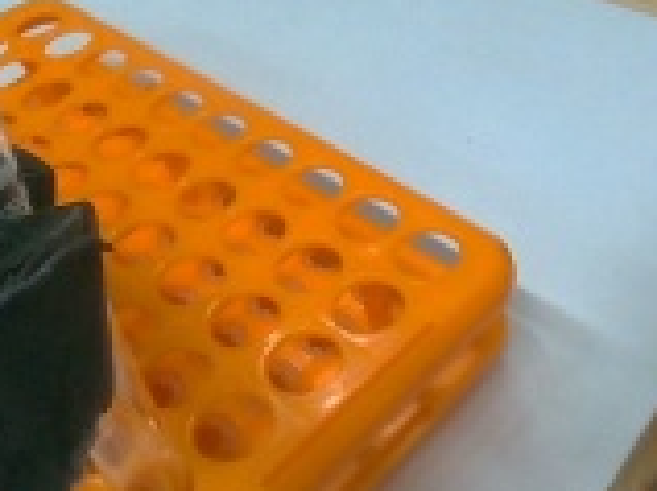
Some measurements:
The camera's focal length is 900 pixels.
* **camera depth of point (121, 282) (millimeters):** 249
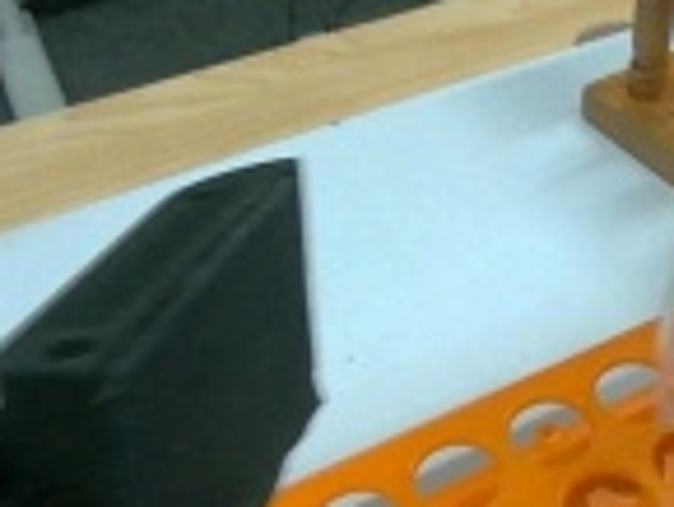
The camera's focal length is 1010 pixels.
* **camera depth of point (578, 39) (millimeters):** 460
